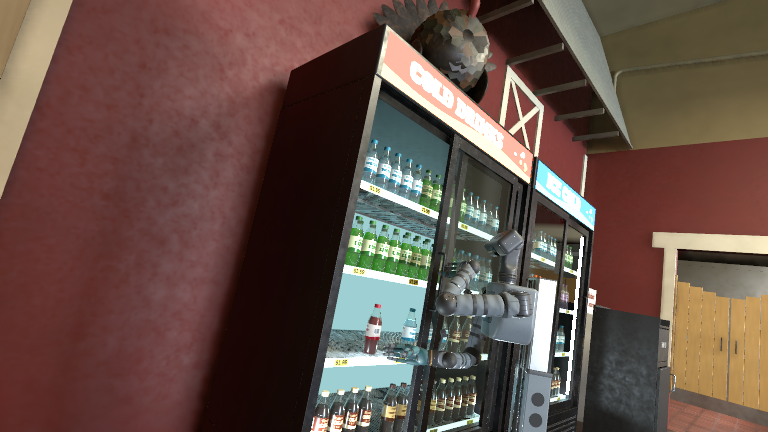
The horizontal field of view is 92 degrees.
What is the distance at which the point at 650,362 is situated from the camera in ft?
9.94

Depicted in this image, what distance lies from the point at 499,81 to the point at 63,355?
3.83 m

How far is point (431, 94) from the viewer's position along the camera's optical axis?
1680 mm

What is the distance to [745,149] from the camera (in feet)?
14.45

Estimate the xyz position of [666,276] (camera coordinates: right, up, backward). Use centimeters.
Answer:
(351.5, -75.3, -460.6)

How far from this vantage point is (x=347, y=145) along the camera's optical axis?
1442 millimetres

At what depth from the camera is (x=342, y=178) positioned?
1411 millimetres

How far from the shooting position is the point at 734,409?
5740 mm

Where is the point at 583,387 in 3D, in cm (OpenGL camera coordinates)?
(215.4, -185.1, -399.7)

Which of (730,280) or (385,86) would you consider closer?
(385,86)

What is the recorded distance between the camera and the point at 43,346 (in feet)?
4.48

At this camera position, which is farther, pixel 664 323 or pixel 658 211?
pixel 658 211

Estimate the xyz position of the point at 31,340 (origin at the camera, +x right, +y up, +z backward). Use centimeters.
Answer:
(-127.9, -45.2, -134.3)

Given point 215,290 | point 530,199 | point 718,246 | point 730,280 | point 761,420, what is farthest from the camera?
point 730,280

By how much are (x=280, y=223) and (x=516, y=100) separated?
3.24 metres

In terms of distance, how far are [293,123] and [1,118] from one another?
1026mm

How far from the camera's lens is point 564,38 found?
132.68 inches

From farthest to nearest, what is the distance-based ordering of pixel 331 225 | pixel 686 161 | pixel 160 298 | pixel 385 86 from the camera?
pixel 686 161 → pixel 160 298 → pixel 385 86 → pixel 331 225

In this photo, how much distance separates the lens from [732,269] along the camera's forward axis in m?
6.14

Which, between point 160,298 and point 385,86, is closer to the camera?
point 385,86

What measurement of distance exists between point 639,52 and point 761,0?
1.30 meters

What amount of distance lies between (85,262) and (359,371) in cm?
153.8

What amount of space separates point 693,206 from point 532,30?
2964 millimetres
